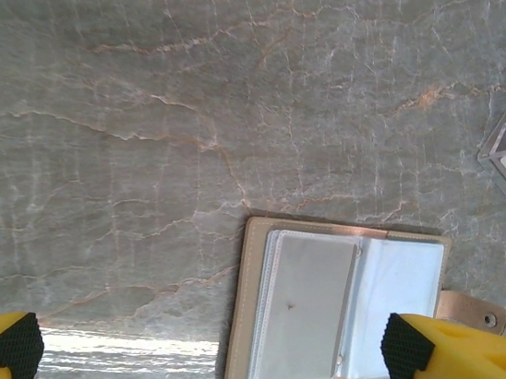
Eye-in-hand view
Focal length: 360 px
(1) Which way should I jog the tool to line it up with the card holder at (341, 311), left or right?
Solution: right
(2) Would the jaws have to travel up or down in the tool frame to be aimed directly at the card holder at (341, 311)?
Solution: down
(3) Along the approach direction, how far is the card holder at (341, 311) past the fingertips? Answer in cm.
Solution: 10.1
